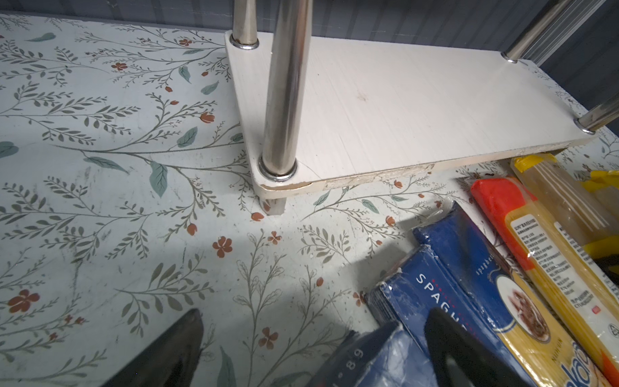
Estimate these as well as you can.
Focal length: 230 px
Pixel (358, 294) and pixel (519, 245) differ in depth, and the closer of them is pixel (358, 294).
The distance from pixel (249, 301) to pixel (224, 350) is 33 millimetres.
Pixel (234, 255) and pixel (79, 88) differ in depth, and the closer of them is pixel (234, 255).
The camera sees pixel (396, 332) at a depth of 130 millimetres.
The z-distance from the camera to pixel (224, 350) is 168 millimetres.
